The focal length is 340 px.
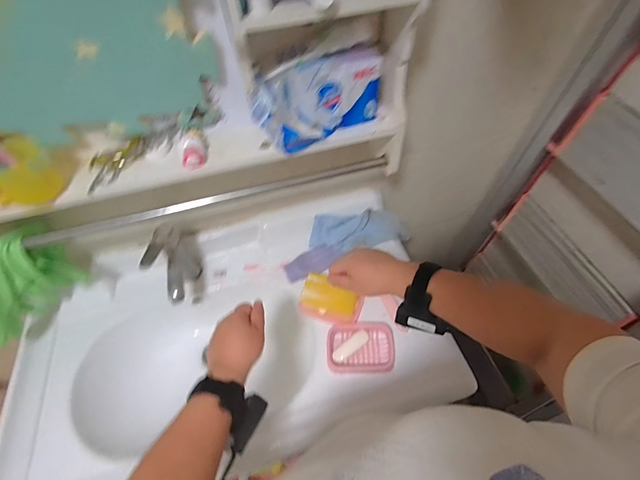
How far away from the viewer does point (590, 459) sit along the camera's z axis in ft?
0.678

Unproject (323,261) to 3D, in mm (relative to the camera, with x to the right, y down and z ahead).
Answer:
(9, 50, 771)

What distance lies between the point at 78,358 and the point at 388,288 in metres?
0.648

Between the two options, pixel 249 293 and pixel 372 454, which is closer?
pixel 372 454

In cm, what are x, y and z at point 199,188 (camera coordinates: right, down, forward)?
(-23.8, -10.1, 66.7)

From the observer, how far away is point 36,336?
0.679 metres

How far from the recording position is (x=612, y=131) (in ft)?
1.687

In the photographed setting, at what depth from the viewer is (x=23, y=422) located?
0.592 meters

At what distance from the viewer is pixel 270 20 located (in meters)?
0.376

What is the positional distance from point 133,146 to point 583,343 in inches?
24.20

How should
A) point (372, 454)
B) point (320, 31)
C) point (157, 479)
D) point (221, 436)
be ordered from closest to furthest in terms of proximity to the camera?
1. point (372, 454)
2. point (157, 479)
3. point (221, 436)
4. point (320, 31)

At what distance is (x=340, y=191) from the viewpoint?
797 millimetres

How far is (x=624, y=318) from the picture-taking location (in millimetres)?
571

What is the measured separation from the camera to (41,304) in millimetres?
696

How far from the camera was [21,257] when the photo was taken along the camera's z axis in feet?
1.806

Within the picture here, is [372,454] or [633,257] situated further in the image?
[633,257]

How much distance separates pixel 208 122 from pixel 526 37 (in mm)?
678

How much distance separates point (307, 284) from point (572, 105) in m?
0.563

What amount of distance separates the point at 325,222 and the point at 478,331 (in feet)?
1.452

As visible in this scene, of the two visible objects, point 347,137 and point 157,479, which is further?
point 347,137

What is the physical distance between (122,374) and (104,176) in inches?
17.25

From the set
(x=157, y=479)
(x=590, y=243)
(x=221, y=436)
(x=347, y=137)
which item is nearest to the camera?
(x=157, y=479)

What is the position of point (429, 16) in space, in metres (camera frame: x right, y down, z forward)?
(0.166, -0.338, 0.509)
